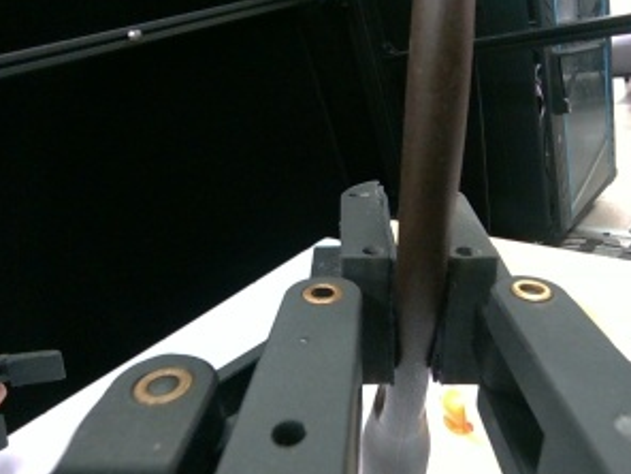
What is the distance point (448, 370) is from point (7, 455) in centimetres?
50.9

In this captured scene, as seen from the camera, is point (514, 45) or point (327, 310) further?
point (514, 45)

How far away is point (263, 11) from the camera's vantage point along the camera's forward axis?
1.184 metres

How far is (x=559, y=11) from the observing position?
1297 millimetres

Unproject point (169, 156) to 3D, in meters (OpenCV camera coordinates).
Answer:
(-0.355, -0.197, 1.183)

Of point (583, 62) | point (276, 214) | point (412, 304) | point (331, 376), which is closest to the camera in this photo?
point (331, 376)

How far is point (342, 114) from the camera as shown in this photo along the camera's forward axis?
1444mm

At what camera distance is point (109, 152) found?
3.640 ft

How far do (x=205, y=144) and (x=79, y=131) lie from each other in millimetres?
281

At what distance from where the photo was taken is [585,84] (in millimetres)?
1570

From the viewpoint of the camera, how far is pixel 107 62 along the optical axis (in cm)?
106.0

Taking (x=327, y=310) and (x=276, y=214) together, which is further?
(x=276, y=214)

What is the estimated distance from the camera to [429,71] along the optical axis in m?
0.066

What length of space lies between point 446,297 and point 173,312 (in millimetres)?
1270

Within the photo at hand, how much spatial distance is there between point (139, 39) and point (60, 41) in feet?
0.488

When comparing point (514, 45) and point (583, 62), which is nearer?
point (514, 45)

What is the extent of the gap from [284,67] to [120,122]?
0.461 meters

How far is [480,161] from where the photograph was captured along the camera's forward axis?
4.479 ft

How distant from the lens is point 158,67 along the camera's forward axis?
111.9 cm

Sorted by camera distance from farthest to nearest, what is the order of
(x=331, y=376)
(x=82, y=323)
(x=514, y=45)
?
1. (x=82, y=323)
2. (x=514, y=45)
3. (x=331, y=376)

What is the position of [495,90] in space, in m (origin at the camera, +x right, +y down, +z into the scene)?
(0.549, -0.446, 1.355)

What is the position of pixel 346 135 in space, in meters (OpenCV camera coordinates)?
(0.101, -0.321, 1.466)

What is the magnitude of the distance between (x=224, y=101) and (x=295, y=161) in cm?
26.8
